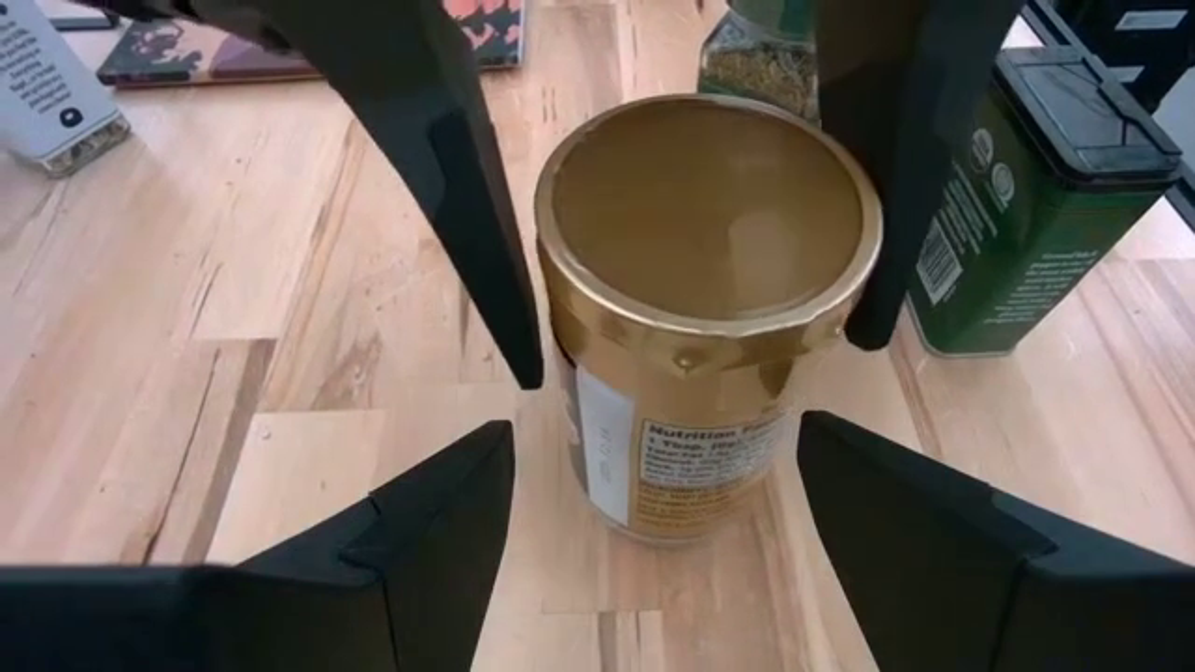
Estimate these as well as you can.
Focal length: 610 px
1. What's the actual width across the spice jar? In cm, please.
4.9
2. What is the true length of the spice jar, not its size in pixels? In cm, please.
7.7
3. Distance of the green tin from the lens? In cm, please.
16.8
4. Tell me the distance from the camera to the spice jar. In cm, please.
10.7
